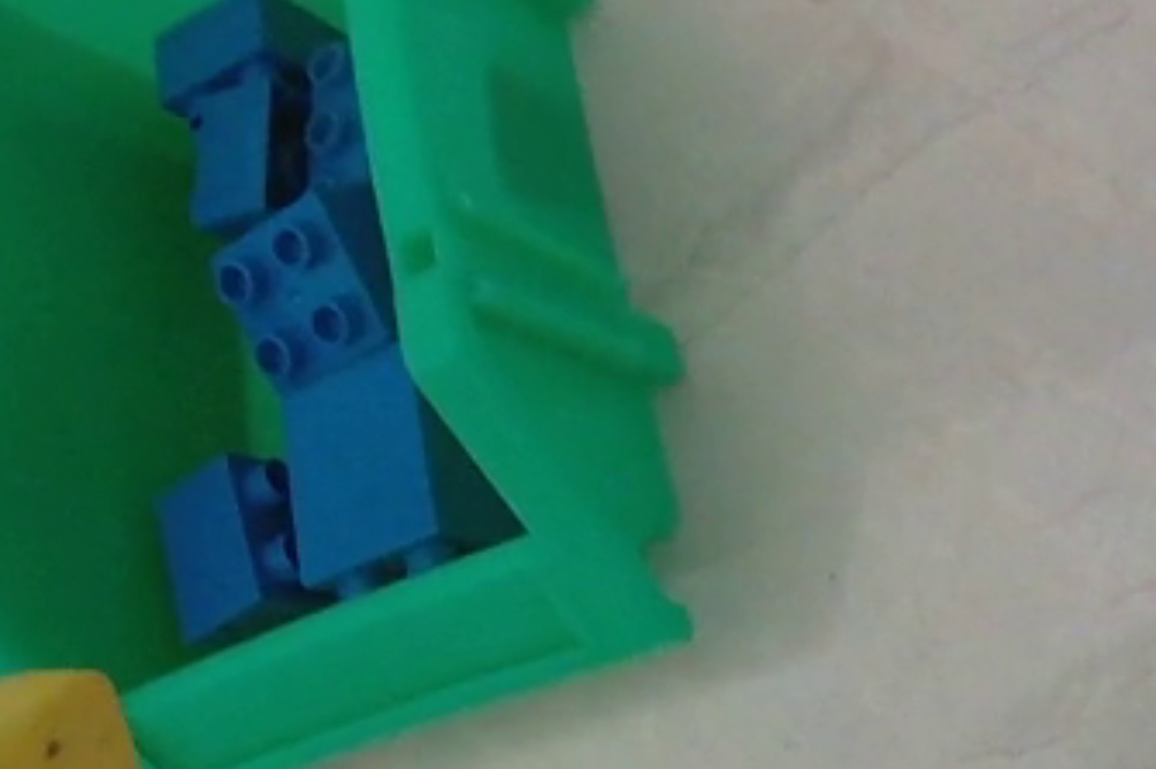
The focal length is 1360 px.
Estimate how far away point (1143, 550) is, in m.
0.219
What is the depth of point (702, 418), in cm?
26.1
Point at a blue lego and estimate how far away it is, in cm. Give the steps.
Pixel: (226, 515)
Endpoints: (166, 560), (290, 530)
Apparent size = sqrt((290 - 166)^2 + (560 - 530)^2) = 128 px
Real size ≈ 2.5 cm
Distance from the camera = focal length * real size / apparent size = 1360 * 2.5 / 128 = 26.6 cm
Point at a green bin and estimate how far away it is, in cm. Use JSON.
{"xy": [74, 356], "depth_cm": 27.2}
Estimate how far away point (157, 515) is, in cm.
27.4
